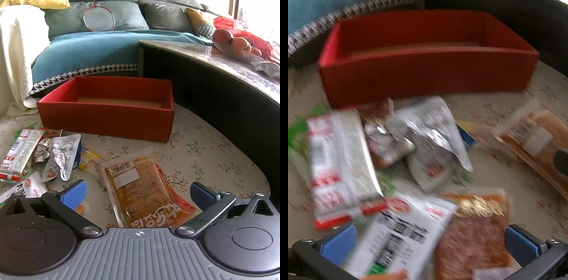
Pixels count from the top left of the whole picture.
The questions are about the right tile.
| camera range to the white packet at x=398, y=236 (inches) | 6.9 |
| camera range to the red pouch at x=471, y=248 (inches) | 6.9 |
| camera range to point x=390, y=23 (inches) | 14.7 |
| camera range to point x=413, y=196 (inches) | 7.9 |
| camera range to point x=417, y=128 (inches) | 8.8 |
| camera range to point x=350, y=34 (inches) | 14.5 |
